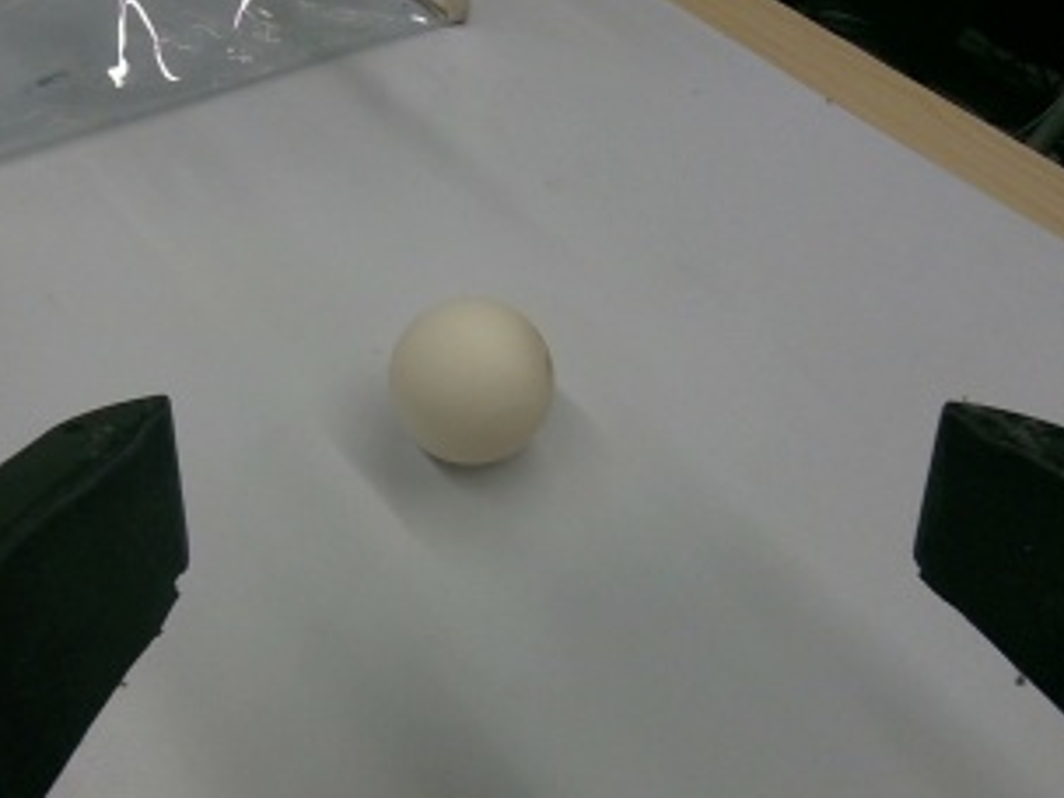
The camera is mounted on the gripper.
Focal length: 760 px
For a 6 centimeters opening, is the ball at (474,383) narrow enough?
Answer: Yep
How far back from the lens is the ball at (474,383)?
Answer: 6.6 inches
